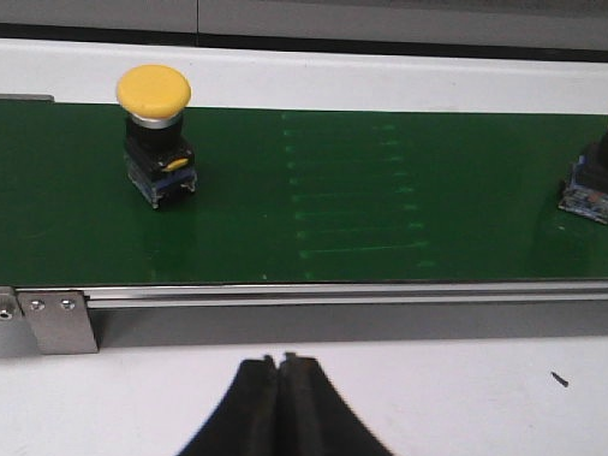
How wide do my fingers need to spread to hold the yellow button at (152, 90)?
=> 37 millimeters wide.
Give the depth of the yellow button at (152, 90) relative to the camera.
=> Roughly 303 millimeters from the viewpoint.
